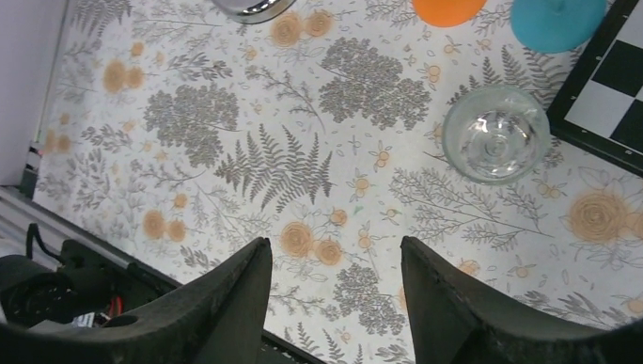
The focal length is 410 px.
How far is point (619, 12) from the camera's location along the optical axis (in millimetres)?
316

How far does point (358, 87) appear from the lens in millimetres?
429

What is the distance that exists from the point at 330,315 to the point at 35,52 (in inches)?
25.88

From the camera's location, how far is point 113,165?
22.95 inches

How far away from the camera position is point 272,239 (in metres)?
0.468

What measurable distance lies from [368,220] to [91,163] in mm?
429

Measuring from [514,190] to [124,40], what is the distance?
540mm

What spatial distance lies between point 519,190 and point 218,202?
0.337 m

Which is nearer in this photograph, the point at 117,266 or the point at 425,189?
the point at 425,189

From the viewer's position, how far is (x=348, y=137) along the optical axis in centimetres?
43.2

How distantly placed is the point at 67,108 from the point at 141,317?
0.669 m

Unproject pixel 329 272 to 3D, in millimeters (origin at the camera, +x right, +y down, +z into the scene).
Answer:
(9, 97, 436)

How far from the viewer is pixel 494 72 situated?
37.2cm

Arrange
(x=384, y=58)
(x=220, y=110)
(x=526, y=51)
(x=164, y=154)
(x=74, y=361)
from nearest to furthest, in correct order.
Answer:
(x=74, y=361) < (x=526, y=51) < (x=384, y=58) < (x=220, y=110) < (x=164, y=154)

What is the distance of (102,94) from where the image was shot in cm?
59.7

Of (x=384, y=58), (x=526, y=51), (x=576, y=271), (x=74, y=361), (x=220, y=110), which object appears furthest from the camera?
(x=220, y=110)

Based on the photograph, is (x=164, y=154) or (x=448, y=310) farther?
(x=164, y=154)

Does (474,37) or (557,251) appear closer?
(557,251)

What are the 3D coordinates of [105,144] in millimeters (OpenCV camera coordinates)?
(-307, -53, 590)

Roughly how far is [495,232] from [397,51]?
20.3cm

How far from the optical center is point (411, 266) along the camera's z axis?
12.6cm

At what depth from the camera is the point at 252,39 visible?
0.488 m

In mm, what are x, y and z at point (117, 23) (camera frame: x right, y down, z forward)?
(-286, -222, 587)
